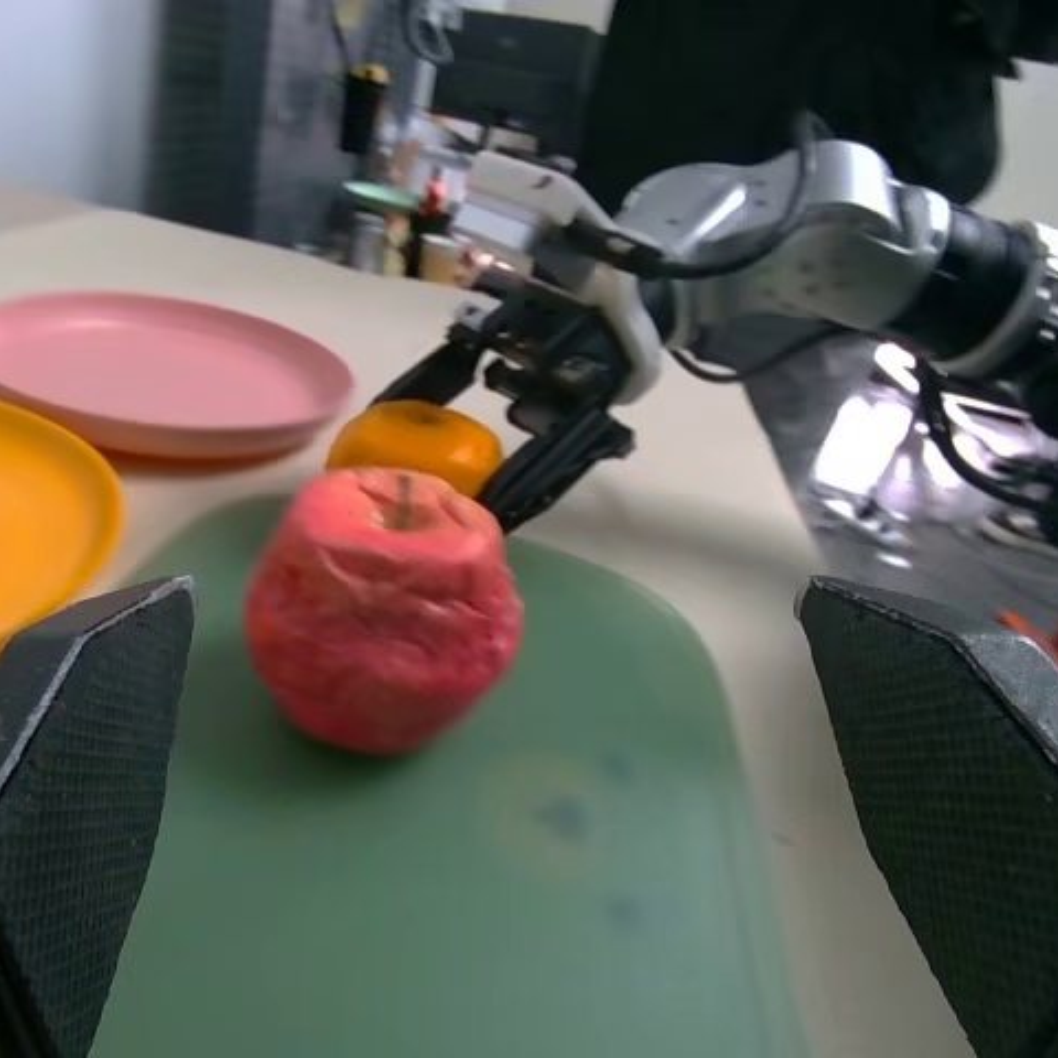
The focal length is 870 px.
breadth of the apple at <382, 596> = 0.068 m
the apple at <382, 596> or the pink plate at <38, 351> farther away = the pink plate
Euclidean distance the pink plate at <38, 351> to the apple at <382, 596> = 0.326 m
